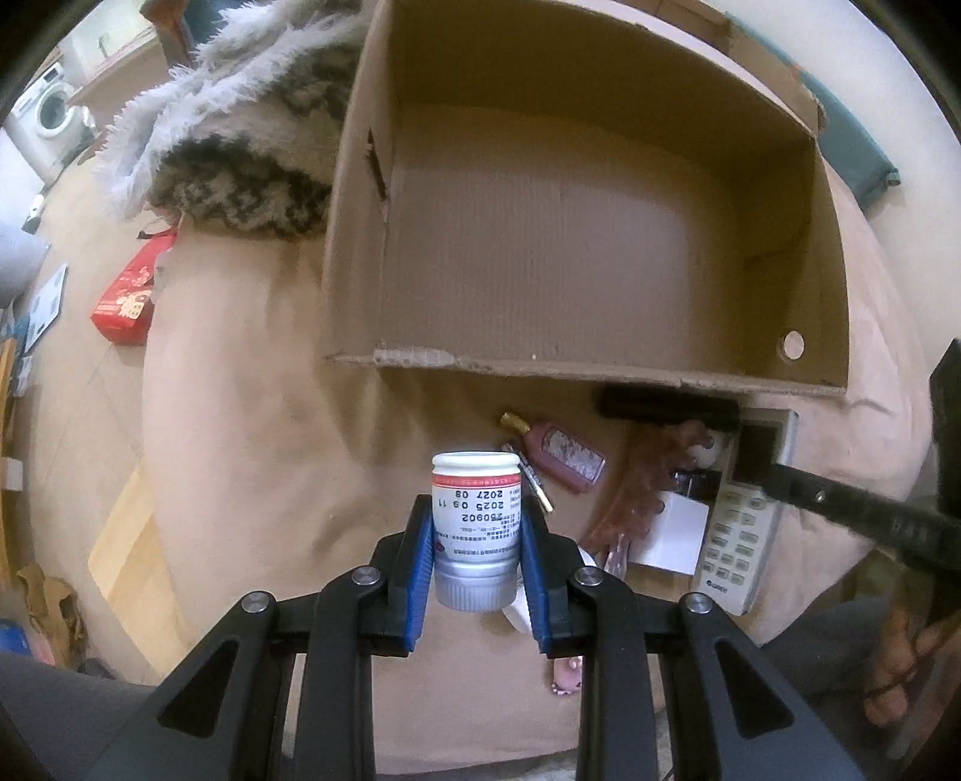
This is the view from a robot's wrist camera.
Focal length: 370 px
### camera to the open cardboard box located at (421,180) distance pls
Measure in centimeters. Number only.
19.1

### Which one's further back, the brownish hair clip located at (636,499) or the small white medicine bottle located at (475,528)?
brownish hair clip

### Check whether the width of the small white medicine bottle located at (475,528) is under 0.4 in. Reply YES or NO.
NO

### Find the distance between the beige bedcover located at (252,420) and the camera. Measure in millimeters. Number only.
173

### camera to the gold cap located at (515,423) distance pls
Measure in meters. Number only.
0.191

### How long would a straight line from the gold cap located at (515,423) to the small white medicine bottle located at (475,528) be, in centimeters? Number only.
10.3

